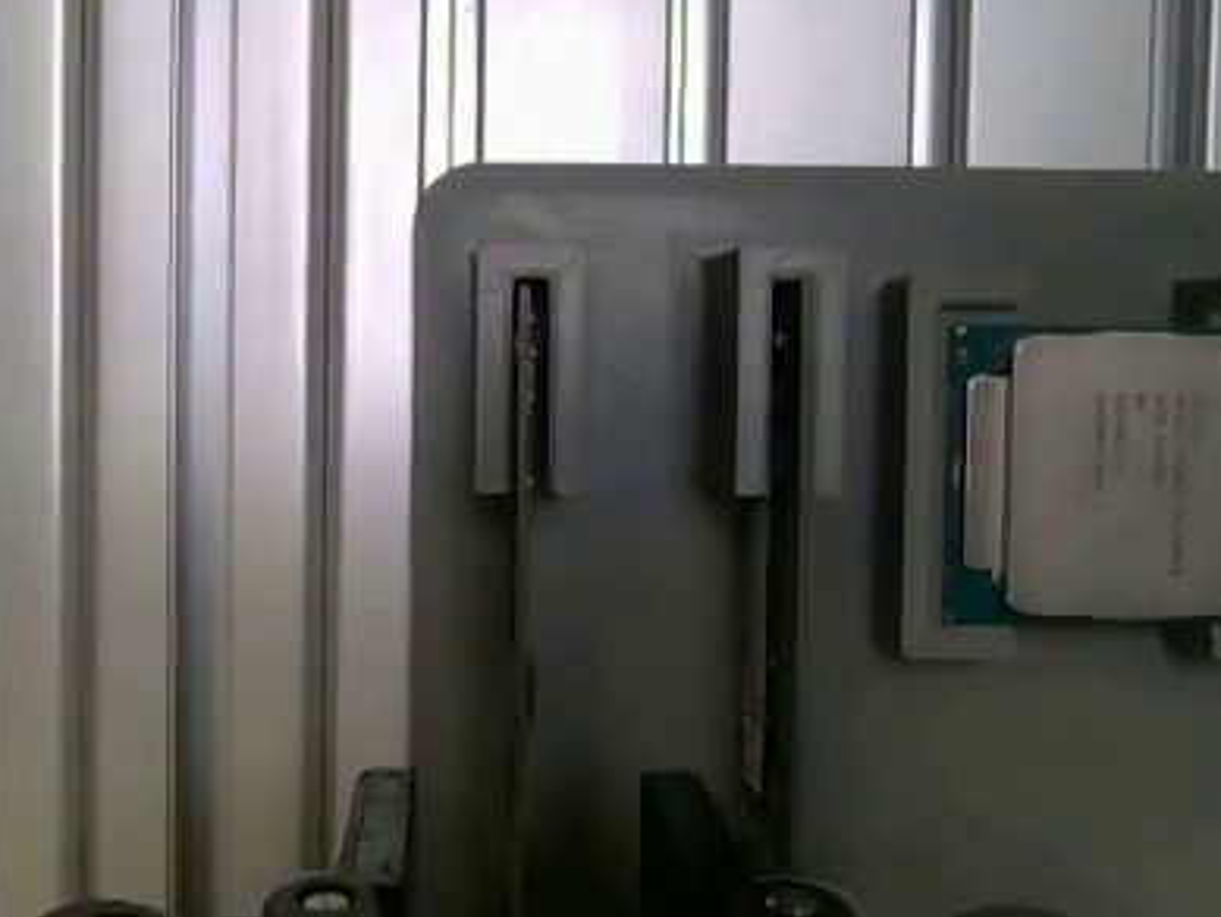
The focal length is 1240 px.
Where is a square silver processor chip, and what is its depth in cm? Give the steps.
Position in the image: (1134, 463)
Opposite edges: (1133, 334), (1133, 620)
Size in the image = 620 - 334 = 286 px
Real size ≈ 4.2 cm
Distance from the camera = focal length × real size / size in the image = 1240 × 4.2 / 286 = 18.2 cm
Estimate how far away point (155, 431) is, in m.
0.203
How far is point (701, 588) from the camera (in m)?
0.195
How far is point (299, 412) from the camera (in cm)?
20.3
